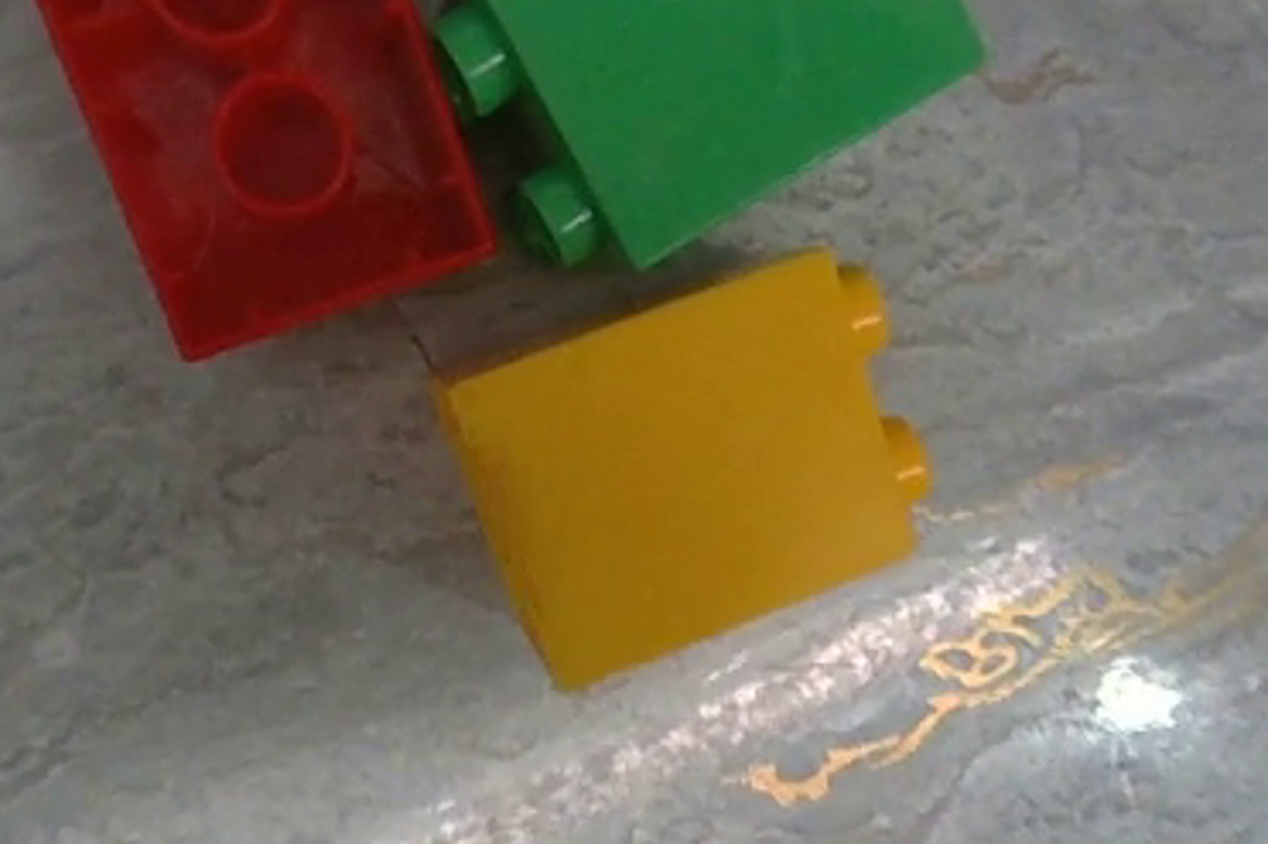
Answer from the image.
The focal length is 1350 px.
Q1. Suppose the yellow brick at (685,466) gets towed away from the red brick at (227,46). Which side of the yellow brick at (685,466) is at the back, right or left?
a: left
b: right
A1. a

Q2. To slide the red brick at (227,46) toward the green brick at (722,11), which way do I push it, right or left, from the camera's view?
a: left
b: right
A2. b

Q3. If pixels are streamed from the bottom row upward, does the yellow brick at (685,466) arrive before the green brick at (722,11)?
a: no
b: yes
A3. b

